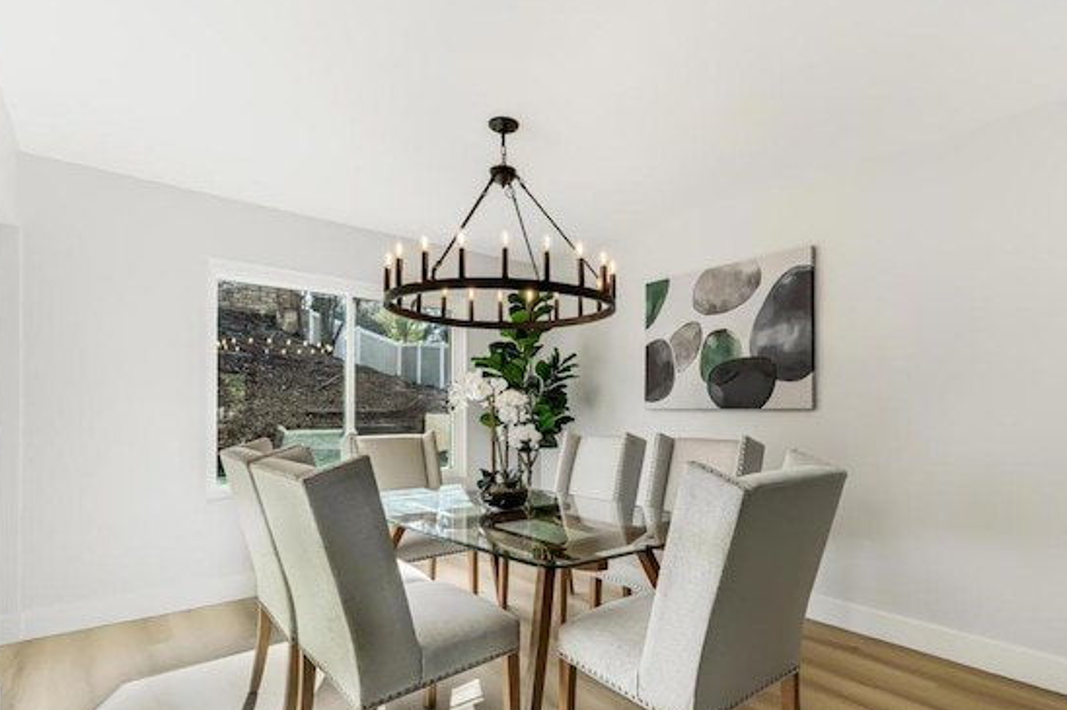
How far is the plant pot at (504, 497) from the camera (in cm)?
249.2
